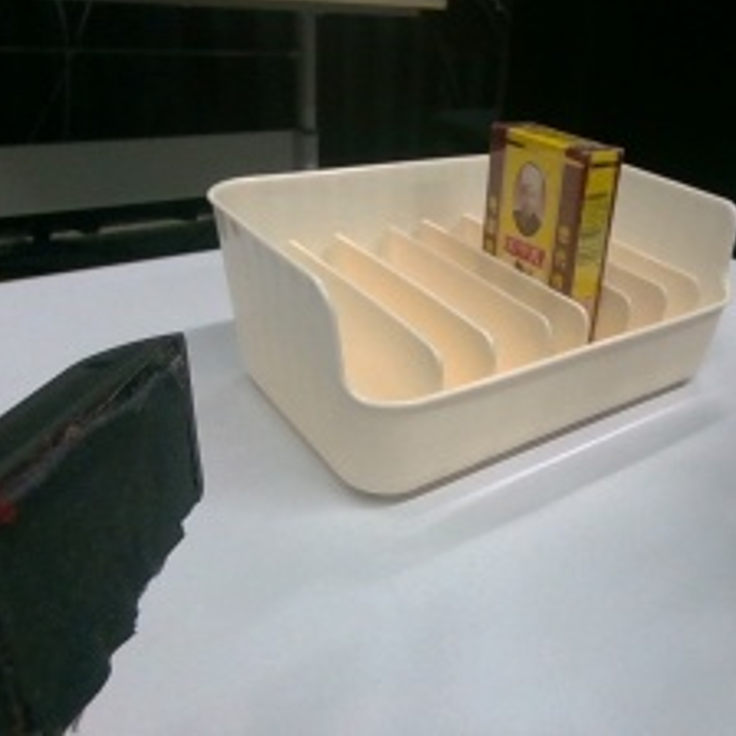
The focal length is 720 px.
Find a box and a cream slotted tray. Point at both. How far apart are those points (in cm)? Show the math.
Box: at (553, 169), depth ~ 30.1 cm
Cream slotted tray: at (418, 356), depth ~ 26.7 cm
Gap across the image ~ 9.5 cm
Depth gap = 30.1 - 26.7 = 3.4 cm
Straight-line distance = sqrt(gap across the image**2 + depth gap**2) = sqrt(9.5**2 + 3.4**2) = 10.1 cm
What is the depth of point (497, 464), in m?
0.306
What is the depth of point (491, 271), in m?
0.340
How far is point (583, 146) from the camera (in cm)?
29.6
